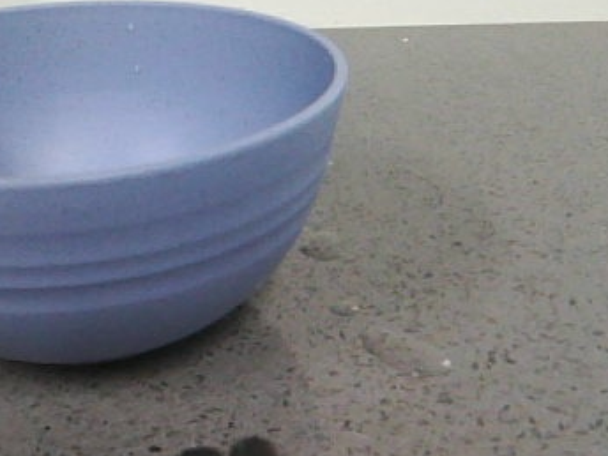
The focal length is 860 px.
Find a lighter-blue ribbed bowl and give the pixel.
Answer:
[57, 177]

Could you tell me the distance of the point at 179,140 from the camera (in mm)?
285

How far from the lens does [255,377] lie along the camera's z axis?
0.230 meters

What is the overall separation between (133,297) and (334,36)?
361mm

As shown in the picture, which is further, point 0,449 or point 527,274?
point 527,274

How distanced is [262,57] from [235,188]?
0.094 meters

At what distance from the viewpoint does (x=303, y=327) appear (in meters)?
0.251

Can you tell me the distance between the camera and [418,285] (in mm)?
274

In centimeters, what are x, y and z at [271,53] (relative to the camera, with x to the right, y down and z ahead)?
(-1.0, -5.2, 26.5)

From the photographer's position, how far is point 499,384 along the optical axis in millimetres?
231

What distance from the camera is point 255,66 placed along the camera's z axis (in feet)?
0.881

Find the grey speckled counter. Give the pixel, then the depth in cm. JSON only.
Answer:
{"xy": [508, 274], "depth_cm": 28.1}

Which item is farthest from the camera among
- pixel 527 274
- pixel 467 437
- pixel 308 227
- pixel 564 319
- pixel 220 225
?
pixel 308 227

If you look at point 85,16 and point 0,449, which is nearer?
point 0,449

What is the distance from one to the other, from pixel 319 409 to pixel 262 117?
96mm

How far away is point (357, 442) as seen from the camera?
20.9cm

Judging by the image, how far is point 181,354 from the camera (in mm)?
238

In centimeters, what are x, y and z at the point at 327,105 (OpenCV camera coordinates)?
(0.5, -2.8, 20.2)

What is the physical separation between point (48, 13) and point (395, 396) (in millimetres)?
166
